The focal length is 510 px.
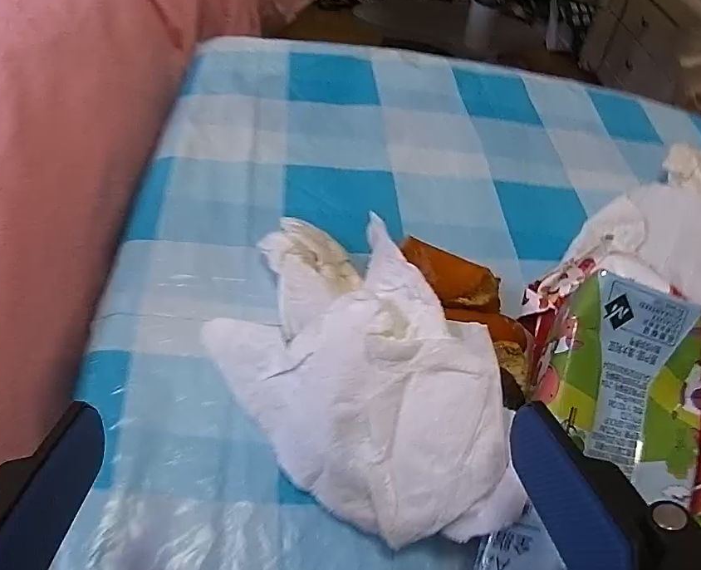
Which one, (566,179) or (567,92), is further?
(567,92)

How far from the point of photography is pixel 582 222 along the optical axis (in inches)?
10.19

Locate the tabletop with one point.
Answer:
(390, 124)

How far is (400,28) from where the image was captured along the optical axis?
86.2cm

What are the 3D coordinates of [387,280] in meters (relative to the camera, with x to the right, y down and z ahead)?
(0.012, -0.001, 0.161)

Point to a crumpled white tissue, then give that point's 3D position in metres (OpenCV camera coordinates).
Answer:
[382, 398], at (0.009, 0.032, 0.144)

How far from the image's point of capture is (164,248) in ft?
0.686

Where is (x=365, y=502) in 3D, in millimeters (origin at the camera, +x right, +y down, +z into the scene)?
(5, 66, 145)

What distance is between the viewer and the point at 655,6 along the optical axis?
2.884 feet

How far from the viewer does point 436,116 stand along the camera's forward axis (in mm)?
293

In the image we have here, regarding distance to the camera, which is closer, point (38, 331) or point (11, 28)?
point (38, 331)

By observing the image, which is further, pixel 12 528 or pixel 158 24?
pixel 158 24

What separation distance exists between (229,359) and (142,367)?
0.033 metres

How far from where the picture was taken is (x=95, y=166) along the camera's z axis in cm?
21.2

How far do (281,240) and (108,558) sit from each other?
0.137 meters

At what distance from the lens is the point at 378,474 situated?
14.2 centimetres

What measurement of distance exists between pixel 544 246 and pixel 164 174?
0.192 meters

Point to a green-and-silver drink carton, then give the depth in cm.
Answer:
(627, 381), 13.7 cm

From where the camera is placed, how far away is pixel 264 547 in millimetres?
148

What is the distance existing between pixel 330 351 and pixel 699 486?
0.130 m
